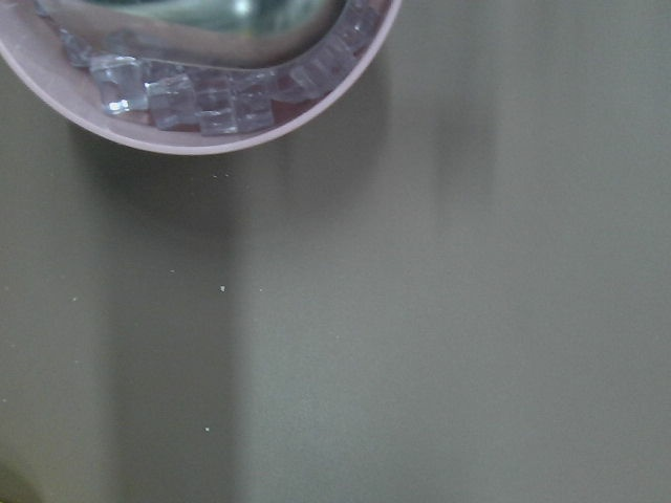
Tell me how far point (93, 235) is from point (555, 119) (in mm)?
310

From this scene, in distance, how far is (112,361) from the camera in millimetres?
328

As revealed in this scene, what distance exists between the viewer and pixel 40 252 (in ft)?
1.048

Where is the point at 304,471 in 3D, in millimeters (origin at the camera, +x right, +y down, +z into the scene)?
(-22, 154, 338)

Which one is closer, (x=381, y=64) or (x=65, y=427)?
(x=381, y=64)

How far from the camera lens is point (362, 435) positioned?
1.101 ft

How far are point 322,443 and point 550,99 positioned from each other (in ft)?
0.906

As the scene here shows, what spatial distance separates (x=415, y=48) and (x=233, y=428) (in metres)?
0.280

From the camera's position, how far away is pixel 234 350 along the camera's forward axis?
32.8 centimetres

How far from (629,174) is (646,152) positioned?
0.058 feet

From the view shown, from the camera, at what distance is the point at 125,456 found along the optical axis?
0.335 m

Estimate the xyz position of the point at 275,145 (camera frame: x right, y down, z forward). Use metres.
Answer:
(-0.040, -0.068, 0.314)

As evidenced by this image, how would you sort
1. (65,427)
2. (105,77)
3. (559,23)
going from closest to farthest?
1. (105,77)
2. (559,23)
3. (65,427)

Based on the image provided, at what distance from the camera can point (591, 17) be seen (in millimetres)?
308

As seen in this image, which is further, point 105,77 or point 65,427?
point 65,427

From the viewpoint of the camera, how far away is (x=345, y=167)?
12.44 inches

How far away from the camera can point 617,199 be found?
0.320m

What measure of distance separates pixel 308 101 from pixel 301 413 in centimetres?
20.6

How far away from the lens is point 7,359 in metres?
0.327

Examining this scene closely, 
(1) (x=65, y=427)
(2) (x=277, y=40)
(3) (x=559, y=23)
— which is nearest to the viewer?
(2) (x=277, y=40)

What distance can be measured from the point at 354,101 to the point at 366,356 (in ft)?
0.557

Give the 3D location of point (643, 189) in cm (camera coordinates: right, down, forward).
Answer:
(20.2, -4.0, 31.9)

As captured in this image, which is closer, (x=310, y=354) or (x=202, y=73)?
(x=202, y=73)
